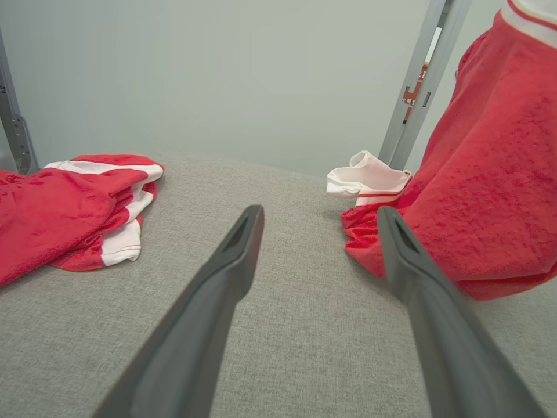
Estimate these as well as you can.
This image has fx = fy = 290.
Is the point at (36, 182) more in the foreground than the point at (541, 360)? Answer in JSON.
=> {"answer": false}
Is the point at (12, 336) more in the foreground than the point at (290, 25)? Answer in JSON.
=> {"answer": true}
Is the point at (3, 190) more in the foreground than the point at (521, 192)? Answer in JSON.
=> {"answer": false}
What depth does the camera see the point at (444, 161) at (metres)? Answer in JSON.
=> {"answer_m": 0.21}
